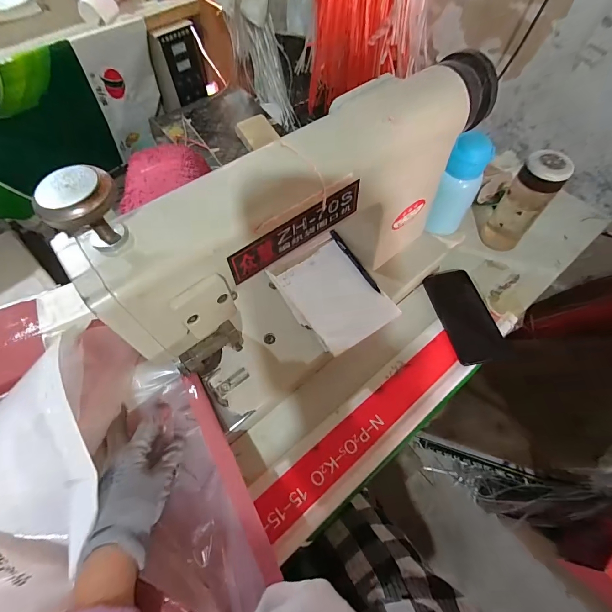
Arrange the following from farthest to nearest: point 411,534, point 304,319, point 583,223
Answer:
1. point 411,534
2. point 583,223
3. point 304,319

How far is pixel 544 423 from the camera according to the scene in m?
0.861

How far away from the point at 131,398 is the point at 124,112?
54.19 inches

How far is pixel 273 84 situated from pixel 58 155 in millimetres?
865

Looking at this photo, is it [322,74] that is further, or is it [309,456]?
[322,74]

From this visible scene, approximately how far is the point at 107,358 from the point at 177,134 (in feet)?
3.819

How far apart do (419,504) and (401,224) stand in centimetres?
92.0

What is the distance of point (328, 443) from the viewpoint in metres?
0.460

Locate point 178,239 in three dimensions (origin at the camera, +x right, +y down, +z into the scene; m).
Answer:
(-0.103, -0.054, 0.269)

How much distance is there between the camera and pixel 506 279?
1.927 ft

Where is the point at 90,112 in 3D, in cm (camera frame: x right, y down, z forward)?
(-81.0, -72.9, 125.3)

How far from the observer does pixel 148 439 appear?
0.388 m

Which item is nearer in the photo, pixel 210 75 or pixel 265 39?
pixel 265 39

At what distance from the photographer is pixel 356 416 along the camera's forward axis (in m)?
0.477

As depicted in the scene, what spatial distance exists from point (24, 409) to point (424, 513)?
1.081 metres

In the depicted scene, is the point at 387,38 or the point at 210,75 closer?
the point at 387,38

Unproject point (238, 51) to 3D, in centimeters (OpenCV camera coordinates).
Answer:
(-26.4, -99.7, 130.7)

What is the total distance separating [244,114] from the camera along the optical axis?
1.383 meters

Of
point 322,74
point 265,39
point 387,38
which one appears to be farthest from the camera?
point 265,39

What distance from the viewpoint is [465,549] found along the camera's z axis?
97.3 cm

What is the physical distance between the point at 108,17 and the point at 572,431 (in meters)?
1.833

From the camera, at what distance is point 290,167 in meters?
0.310

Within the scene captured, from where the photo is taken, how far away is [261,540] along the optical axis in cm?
33.6
